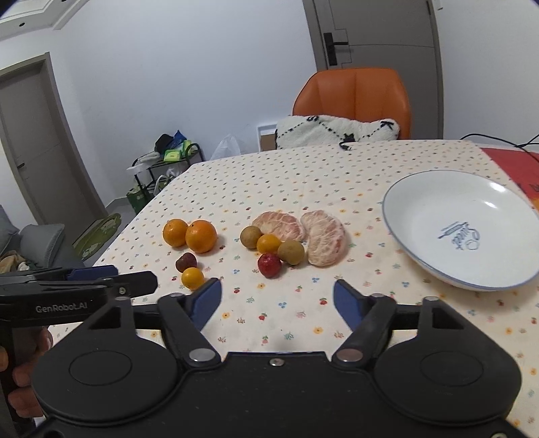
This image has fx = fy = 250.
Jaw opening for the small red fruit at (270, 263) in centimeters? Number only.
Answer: 2.3
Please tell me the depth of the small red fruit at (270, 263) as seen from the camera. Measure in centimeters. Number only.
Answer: 24.7
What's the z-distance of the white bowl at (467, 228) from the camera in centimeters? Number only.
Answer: 23.1
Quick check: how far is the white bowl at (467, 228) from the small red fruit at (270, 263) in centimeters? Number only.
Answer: 23.0
